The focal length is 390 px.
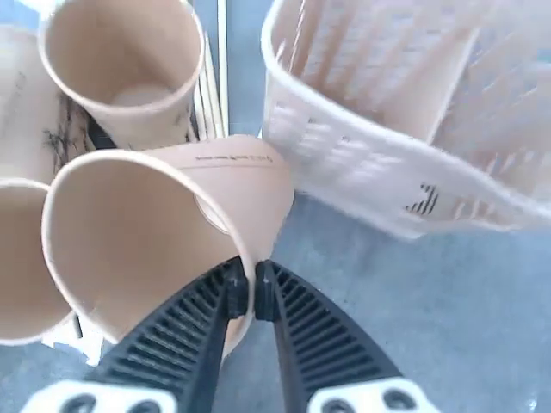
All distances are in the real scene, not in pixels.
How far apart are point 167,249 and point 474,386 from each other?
0.248 metres

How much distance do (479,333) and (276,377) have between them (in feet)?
0.507

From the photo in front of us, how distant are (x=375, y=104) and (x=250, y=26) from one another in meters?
0.114

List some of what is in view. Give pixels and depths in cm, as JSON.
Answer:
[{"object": "paper cup", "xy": [156, 241], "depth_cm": 18.6}]

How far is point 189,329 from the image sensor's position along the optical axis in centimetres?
9.7

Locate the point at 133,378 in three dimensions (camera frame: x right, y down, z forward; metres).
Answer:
(-0.031, 0.036, 0.081)

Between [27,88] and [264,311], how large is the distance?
0.643 ft

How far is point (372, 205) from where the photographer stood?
249 millimetres

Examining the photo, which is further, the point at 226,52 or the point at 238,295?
the point at 226,52

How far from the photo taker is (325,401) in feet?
0.248

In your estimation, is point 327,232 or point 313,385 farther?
point 327,232

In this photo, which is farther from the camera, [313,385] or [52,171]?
[52,171]

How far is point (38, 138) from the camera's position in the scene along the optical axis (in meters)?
0.220

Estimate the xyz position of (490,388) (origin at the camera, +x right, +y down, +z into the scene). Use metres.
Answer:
(0.154, 0.135, 0.289)

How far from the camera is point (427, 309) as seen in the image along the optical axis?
0.955 ft

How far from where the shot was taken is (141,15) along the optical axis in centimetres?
21.9

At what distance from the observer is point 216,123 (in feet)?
0.912

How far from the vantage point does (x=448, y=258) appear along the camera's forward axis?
0.296m
